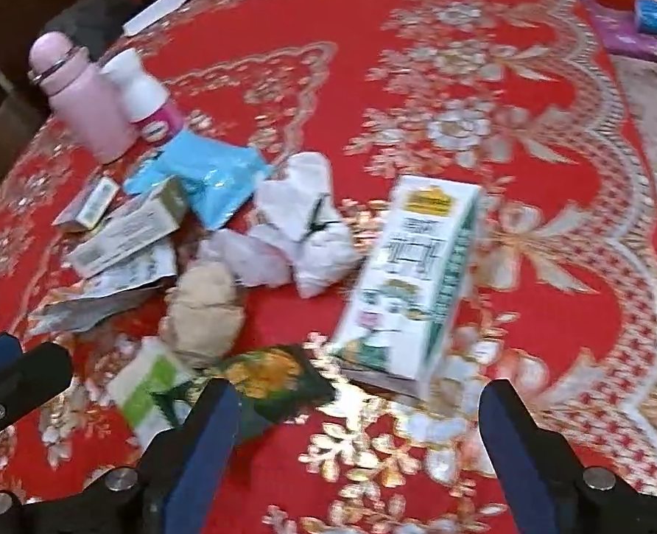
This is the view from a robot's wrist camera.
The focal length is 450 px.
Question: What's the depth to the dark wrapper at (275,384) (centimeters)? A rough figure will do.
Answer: 23 centimeters

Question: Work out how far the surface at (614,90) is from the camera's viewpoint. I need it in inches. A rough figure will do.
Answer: 12 inches

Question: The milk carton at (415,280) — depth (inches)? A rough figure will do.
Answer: 9 inches

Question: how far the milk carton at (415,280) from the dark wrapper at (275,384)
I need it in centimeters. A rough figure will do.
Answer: 9 centimeters

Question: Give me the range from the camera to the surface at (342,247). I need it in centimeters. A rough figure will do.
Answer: 27 centimeters

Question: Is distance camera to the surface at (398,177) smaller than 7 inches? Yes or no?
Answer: no

